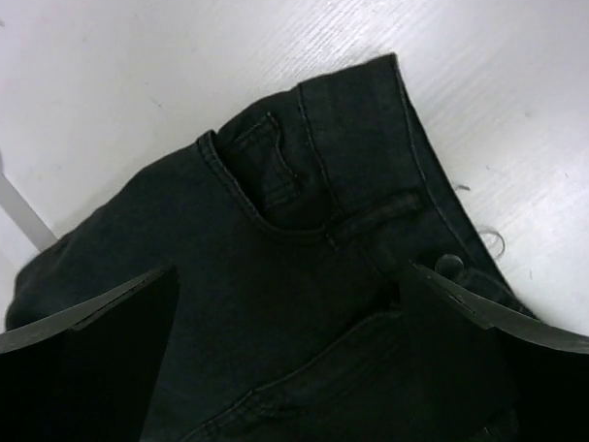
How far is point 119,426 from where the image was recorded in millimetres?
103

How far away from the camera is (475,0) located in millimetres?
194

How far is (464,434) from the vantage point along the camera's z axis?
0.299 feet

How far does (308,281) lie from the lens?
0.231m

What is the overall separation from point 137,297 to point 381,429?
0.198 meters

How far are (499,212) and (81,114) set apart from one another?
0.895 feet

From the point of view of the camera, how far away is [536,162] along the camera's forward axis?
0.211 metres

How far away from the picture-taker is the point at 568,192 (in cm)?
21.3

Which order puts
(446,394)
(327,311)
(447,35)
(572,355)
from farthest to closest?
(327,311)
(447,35)
(446,394)
(572,355)

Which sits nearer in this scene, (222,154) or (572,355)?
(572,355)

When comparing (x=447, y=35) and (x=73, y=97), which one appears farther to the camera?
(x=73, y=97)

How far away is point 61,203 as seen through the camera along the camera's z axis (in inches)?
11.05

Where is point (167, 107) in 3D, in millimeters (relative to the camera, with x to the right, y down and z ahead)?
(-80, -72, 243)

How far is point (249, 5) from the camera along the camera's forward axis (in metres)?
0.215

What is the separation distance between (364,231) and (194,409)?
170mm

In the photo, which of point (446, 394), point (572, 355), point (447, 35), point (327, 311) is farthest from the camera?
point (327, 311)

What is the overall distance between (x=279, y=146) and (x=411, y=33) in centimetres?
9.4

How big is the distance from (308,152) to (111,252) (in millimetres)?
139

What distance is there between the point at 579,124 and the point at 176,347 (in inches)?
10.75

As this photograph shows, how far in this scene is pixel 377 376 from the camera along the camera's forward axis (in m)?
0.234

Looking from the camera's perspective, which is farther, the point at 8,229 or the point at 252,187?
the point at 8,229

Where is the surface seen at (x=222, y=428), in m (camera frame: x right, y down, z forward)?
(-0.049, 0.143, 0.262)

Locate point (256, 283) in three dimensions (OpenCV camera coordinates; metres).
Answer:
(-0.023, 0.038, 0.235)
